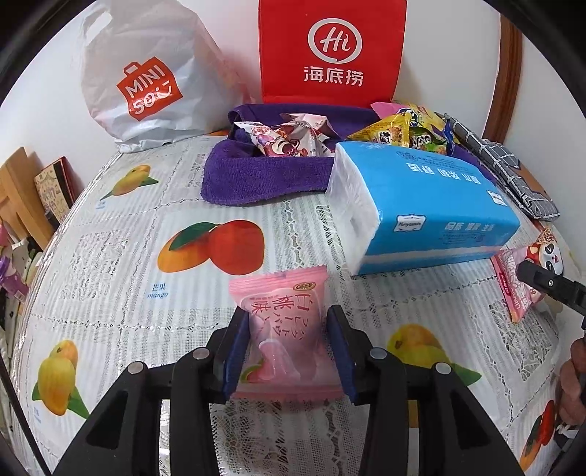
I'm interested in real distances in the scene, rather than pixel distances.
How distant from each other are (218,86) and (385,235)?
31.4 cm

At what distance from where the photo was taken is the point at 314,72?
0.262 meters

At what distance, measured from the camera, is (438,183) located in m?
0.116

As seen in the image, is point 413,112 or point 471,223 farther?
point 413,112

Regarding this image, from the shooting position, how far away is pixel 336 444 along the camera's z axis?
0.077m

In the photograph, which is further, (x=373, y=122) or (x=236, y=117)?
(x=373, y=122)

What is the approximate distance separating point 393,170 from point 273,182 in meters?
0.094

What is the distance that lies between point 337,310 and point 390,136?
21.7cm

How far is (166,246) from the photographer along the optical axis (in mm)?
158

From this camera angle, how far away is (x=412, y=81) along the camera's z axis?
13.73 inches

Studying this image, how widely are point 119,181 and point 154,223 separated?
13.9 centimetres

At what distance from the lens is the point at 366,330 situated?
4.72 inches

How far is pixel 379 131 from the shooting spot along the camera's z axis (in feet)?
0.719

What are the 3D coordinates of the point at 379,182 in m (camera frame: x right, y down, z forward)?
(0.050, -0.040, 0.113)

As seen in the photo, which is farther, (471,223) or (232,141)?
(232,141)

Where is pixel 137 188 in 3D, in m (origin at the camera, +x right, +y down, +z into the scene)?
(-0.177, -0.077, 0.212)

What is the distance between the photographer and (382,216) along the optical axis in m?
0.101

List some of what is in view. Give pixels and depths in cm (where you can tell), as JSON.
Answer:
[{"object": "blue tissue pack", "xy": [425, 205], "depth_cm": 10.5}, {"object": "red Haidilao paper bag", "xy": [331, 51]}, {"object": "pink peach-print snack packet", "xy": [283, 330], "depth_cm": 9.4}, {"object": "grey checked pouch", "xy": [509, 172]}, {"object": "white MINISO bag", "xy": [147, 77]}, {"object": "purple towel", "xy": [249, 175], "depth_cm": 16.9}]
